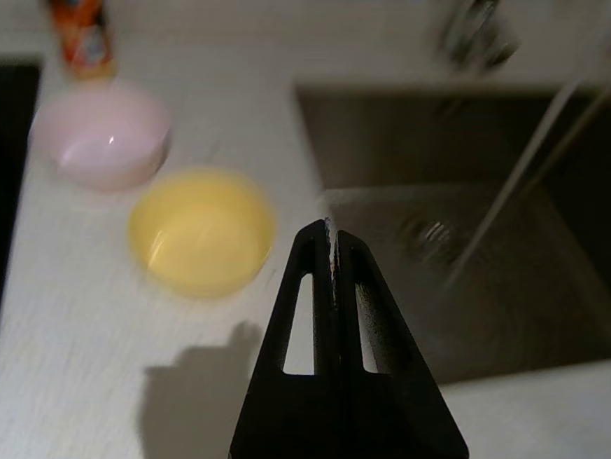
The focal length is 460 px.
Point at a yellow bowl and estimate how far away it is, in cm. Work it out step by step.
Position in the image: (201, 223)
Opposite edges: (147, 191), (259, 268)
Size in the image = sqrt((259 - 147)^2 + (268 - 191)^2) = 136 px
Actual size ≈ 11.8 cm
Depth = focal length * actual size / size in the image = 460 * 11.8 / 136 = 39.9 cm
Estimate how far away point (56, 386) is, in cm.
33.2
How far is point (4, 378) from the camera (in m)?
0.33
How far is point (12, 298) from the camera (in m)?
0.36
